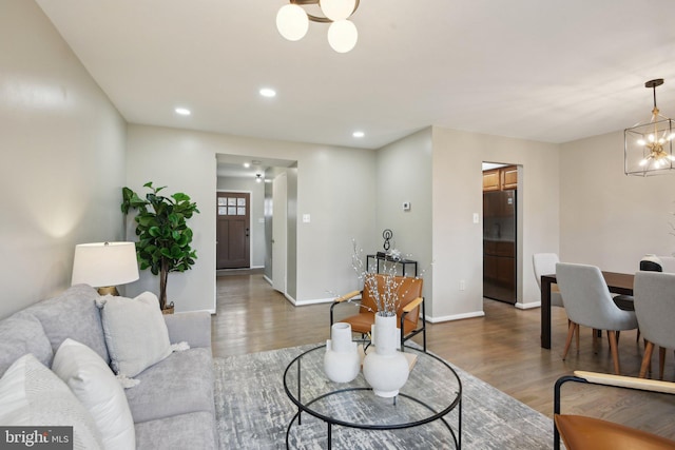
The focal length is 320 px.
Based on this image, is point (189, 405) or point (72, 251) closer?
point (189, 405)

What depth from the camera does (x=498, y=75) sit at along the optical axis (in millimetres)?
2646

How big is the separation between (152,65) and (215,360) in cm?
252

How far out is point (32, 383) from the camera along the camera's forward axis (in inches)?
34.2

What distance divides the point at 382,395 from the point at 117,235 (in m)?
3.38

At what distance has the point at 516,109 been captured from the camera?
11.2 feet

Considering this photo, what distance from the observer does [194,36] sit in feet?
6.93

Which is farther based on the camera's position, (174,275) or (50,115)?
(174,275)

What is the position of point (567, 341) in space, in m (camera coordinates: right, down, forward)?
(2.11, 1.07, 2.92)

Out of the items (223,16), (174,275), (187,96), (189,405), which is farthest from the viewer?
(174,275)

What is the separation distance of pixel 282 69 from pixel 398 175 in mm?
2585

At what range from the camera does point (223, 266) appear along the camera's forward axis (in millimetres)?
8266

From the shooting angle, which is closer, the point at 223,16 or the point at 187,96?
the point at 223,16

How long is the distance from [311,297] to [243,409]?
2773 mm

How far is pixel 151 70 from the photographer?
257cm

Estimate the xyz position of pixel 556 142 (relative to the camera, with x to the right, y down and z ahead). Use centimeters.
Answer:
(333, -125, 486)

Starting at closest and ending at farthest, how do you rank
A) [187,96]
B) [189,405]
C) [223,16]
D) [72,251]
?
[189,405] < [223,16] < [72,251] < [187,96]

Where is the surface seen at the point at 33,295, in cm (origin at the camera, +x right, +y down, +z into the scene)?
(-170, 40, 179)

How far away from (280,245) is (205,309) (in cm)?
177

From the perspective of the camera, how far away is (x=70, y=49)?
7.32 feet

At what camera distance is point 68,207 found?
7.30 ft

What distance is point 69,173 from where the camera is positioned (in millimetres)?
2215

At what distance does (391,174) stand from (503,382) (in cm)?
313
